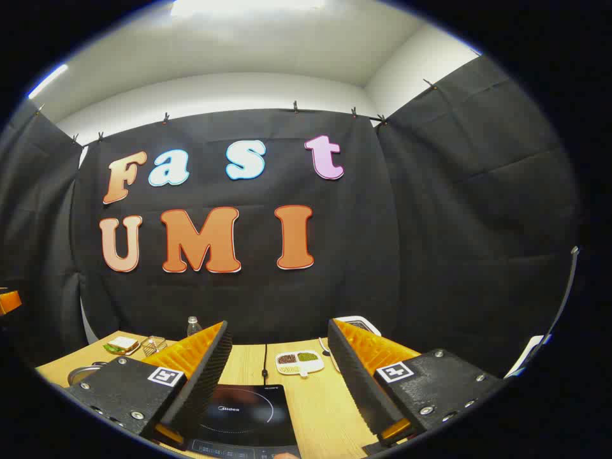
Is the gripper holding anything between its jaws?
No, its jaws are open and empty.
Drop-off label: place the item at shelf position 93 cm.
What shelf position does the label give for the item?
93 cm
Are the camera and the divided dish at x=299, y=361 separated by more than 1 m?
no
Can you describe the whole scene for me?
A gripper with two black and orange jaws reaches over a light wooden table that holds a black cooktop, a small divided dish with food in it and a few other items. Black cloth hangs around the workspace, with large colourful letters on the back one. A pale wall and ceiling show above the cloth.
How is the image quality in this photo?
The scene is evenly lit and fairly clear, with strong fisheye distortion and dark corners.
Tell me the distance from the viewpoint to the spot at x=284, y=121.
Its depth is about 0.997 m.
